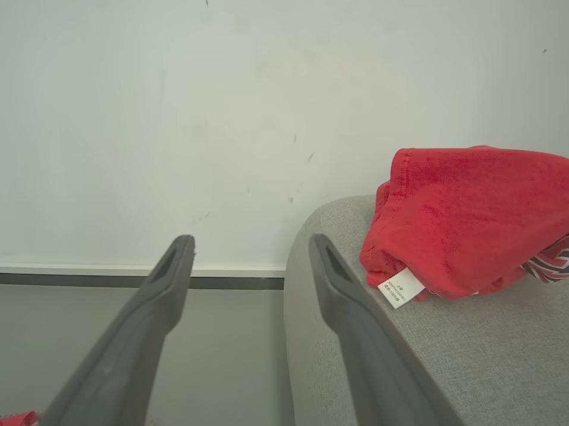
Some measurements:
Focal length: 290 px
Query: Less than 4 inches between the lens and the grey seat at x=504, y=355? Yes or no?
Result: No.
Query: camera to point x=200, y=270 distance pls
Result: About 26.4 inches.
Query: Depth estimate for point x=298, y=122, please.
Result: About 21.3 inches.
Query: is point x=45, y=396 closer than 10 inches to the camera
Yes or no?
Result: No.
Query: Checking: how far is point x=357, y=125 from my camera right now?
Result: About 21.6 inches.
